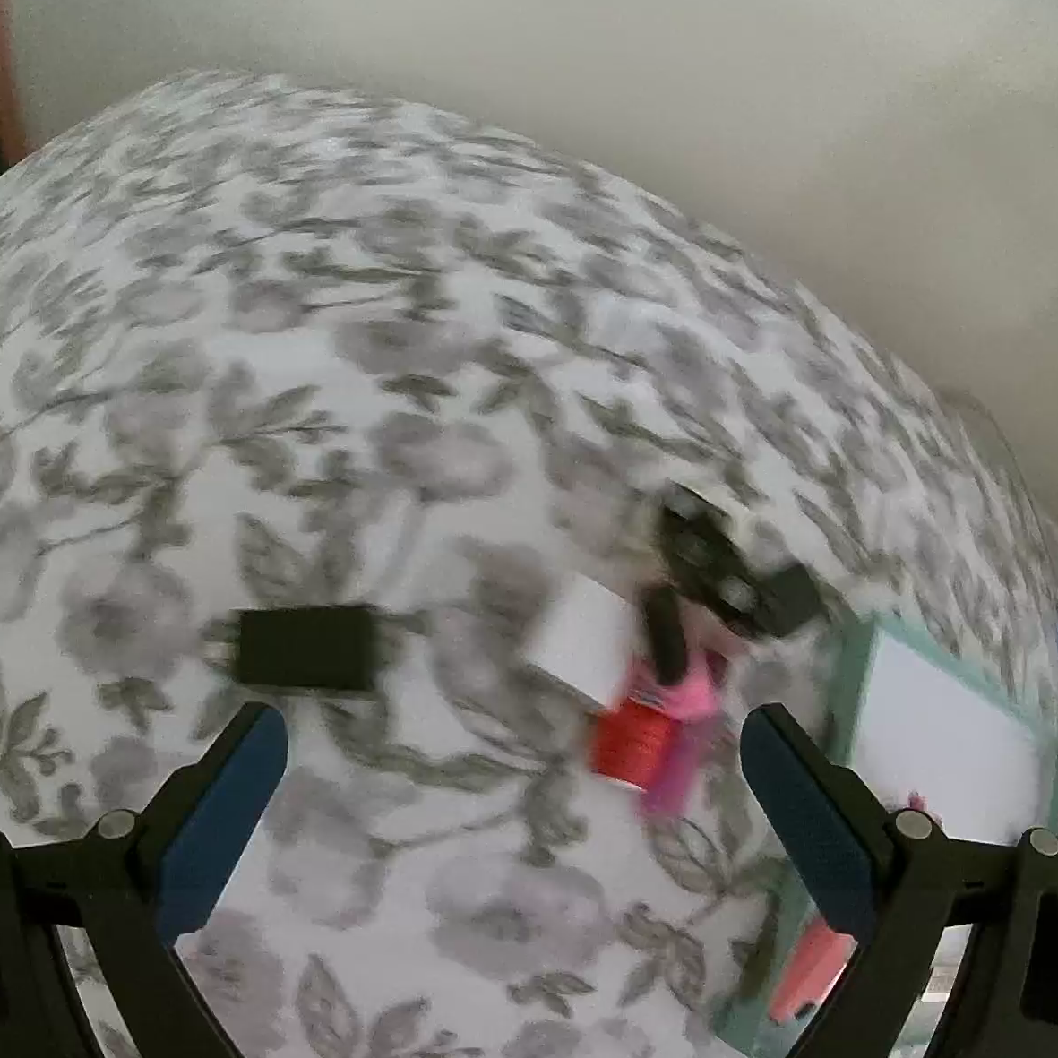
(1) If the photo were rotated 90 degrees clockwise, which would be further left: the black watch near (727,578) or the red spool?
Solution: the red spool
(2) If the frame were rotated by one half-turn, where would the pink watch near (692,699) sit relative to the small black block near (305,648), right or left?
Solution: left
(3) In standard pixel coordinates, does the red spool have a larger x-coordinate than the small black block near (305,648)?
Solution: yes
